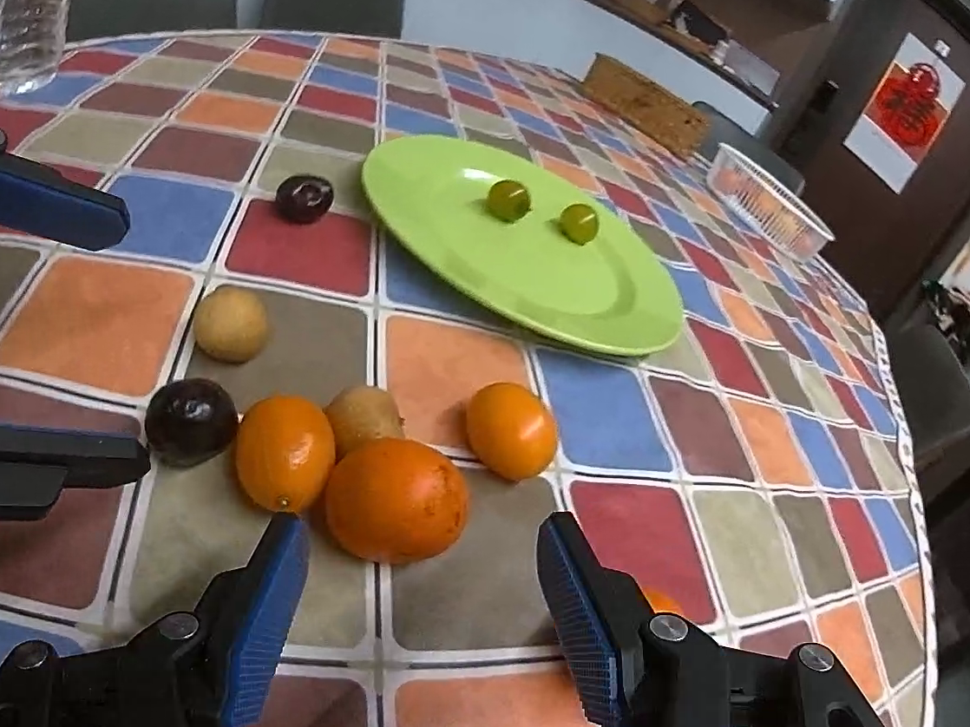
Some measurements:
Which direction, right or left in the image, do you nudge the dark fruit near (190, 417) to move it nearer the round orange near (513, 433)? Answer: right
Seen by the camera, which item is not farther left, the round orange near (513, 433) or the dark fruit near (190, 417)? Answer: the round orange
